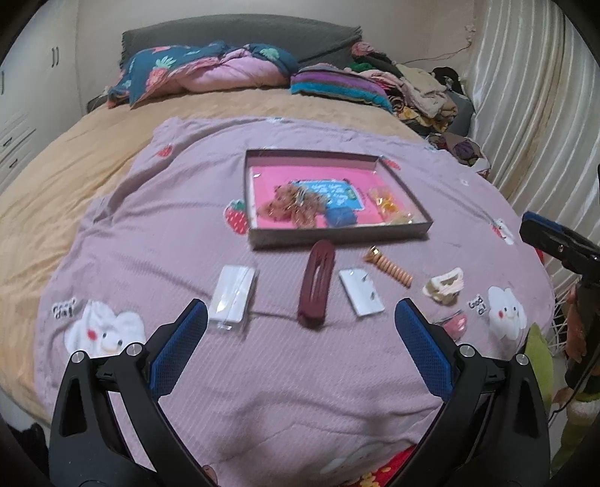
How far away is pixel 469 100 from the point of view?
1345 mm

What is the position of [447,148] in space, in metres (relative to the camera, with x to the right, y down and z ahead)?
(1.090, -0.672, 1.362)

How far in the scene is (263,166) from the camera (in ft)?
1.486

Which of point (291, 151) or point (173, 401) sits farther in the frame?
point (291, 151)

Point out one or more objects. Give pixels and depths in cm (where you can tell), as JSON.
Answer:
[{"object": "small earring card", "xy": [362, 290], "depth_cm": 26.7}, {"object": "white packet", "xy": [233, 292], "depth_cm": 23.5}, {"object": "curtain", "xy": [525, 112]}, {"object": "orange spiral clip", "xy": [390, 267], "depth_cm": 29.7}, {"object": "maroon hair clip", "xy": [317, 284], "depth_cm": 26.6}, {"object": "tan sheet", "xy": [75, 157]}]

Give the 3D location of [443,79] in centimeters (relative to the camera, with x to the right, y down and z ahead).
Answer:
(135.0, -150.6, 146.8)

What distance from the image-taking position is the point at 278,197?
34.9cm

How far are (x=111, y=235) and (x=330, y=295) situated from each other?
13.15 inches

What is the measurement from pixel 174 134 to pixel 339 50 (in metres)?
1.873

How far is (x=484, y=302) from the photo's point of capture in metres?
0.281

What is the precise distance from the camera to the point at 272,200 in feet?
1.127

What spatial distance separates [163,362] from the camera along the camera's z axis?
0.063 meters

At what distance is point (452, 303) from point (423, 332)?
0.891 ft

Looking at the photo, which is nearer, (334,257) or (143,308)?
(143,308)

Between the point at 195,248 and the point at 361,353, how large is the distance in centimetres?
24.1

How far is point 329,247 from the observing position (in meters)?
0.291

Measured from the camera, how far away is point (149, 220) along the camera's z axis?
0.995 feet
